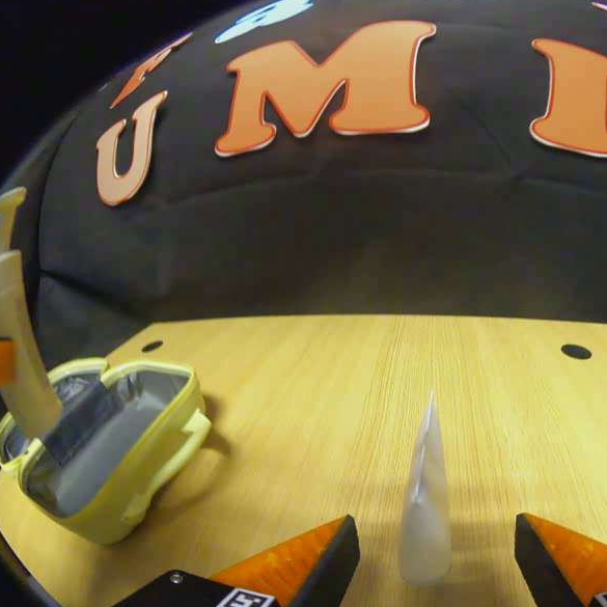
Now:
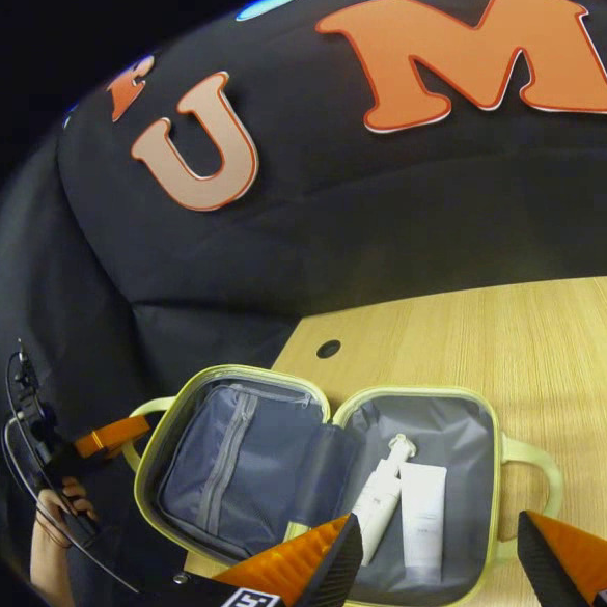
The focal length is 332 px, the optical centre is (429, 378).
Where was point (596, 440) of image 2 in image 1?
[294, 443]
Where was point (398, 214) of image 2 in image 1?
[223, 228]
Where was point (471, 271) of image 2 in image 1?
[276, 291]
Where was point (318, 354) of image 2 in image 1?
[142, 349]
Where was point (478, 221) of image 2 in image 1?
[282, 240]
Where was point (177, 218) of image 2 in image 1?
[94, 206]
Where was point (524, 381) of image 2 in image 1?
[265, 385]
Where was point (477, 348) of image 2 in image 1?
[249, 356]
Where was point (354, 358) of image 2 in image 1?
[162, 355]
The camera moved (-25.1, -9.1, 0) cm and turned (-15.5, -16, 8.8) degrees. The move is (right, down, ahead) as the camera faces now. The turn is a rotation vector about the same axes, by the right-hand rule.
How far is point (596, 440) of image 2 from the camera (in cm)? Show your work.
Match in image 1: (294, 443)
Lens distortion: too large to triangulate
Estimated depth ≈ 37.6 cm
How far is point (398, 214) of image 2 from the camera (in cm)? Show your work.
Match in image 1: (223, 228)
Lens distortion: too large to triangulate
Estimated depth ≈ 46.7 cm
